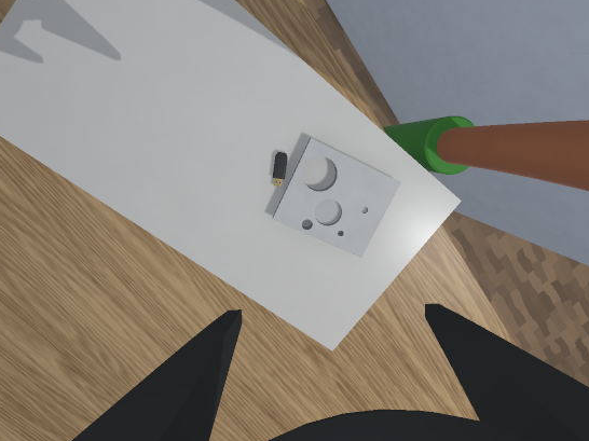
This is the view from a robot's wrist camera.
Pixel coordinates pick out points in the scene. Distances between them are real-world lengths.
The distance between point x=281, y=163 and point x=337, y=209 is 112 mm.
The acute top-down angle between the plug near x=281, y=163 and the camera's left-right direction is 82 deg.
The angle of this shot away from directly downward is 16 deg.
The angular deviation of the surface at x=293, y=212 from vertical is 90 deg.
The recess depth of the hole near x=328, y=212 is 7 mm.
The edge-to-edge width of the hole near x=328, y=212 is 42 mm.
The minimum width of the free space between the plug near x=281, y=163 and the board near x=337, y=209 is 8 mm.
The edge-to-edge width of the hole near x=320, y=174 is 53 mm.
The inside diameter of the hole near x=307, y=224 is 17 mm.
